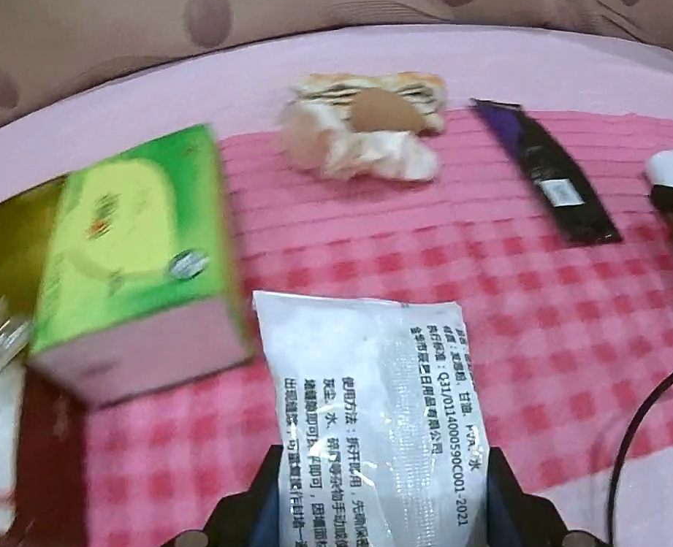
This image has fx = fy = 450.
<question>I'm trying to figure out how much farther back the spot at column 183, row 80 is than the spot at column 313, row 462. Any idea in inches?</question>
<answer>13.2</answer>
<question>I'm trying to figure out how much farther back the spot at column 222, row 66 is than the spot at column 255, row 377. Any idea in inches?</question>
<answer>9.2</answer>
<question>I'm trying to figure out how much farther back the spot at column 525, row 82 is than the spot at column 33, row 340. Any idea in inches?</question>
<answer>8.6</answer>
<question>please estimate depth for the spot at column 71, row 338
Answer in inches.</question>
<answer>6.4</answer>
